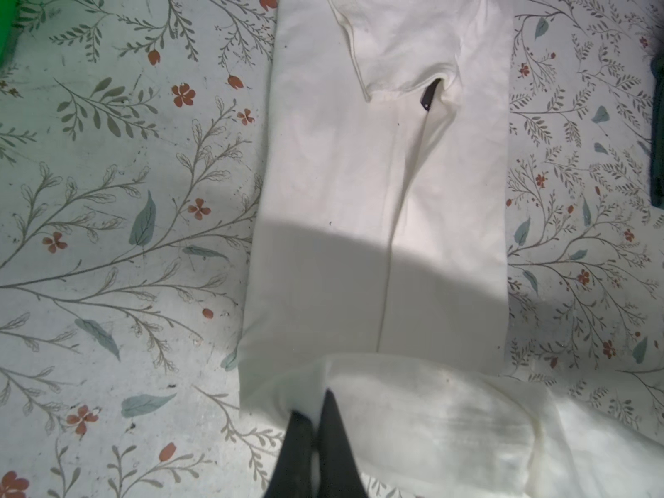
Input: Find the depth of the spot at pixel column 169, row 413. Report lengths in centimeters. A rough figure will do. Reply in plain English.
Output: That's 18 cm.
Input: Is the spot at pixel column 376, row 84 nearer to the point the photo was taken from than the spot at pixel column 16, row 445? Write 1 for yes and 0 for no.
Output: 0
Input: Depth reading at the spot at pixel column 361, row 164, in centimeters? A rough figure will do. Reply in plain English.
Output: Close to 24 cm.
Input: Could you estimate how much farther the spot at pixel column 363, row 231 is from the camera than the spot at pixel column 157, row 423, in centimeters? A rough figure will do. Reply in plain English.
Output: About 6 cm.
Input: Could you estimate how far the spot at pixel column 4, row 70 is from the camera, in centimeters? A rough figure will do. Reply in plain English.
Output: It's 16 cm away.
